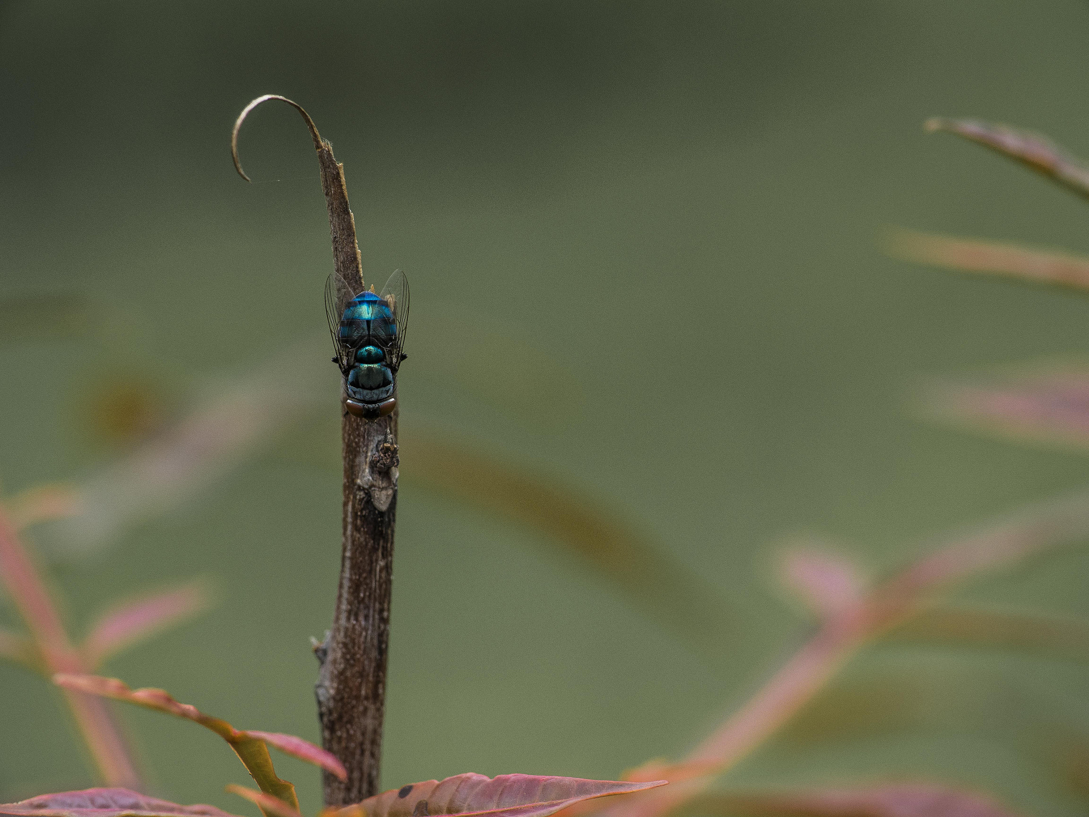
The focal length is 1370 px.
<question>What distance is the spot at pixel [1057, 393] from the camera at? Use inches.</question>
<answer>That's 6.2 in.</answer>
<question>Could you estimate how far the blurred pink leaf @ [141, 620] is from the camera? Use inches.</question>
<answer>It's roughly 5.1 in from the lens.</answer>
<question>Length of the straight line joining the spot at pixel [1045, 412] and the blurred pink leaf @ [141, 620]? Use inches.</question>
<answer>Estimated: 4.0 in.</answer>
